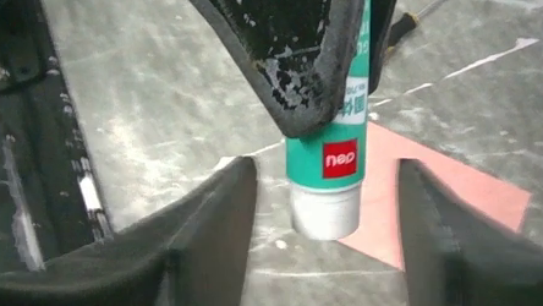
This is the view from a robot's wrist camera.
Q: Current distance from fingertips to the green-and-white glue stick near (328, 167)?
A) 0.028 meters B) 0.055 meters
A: A
